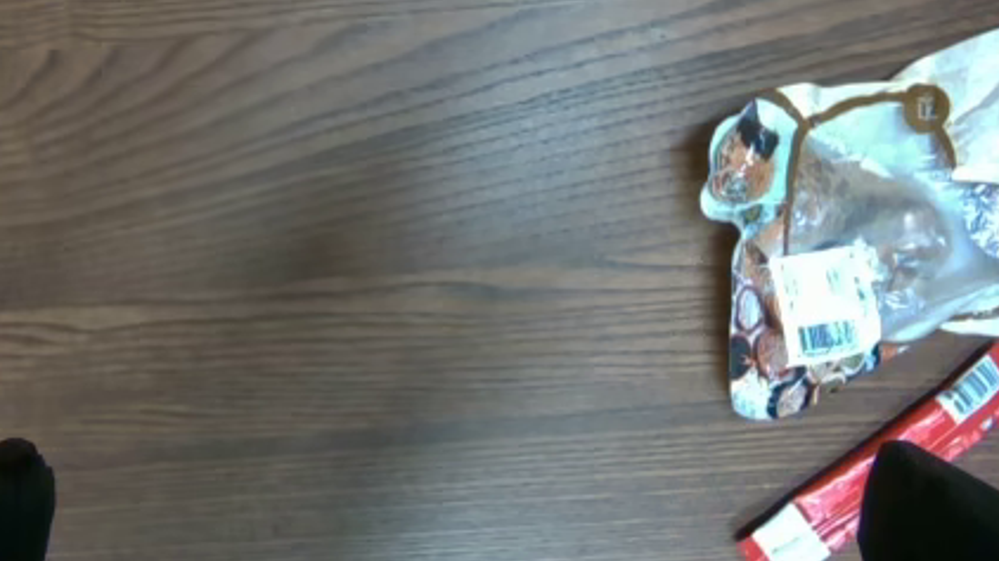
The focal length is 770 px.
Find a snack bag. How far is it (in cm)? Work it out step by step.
Position in the image: (959, 197)
Endpoints: (923, 61), (980, 332)
Apparent size = √((980 − 923)² + (332 − 61)²) = 277 px
Physical size ≈ 13.1 cm
Depth = focal length × physical size / apparent size = 770 × 13.1 / 277 = 36.4 cm
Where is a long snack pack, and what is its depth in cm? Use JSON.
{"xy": [993, 391], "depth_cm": 35.8}
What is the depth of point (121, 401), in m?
0.368
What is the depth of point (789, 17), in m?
0.363
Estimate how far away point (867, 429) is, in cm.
36.9
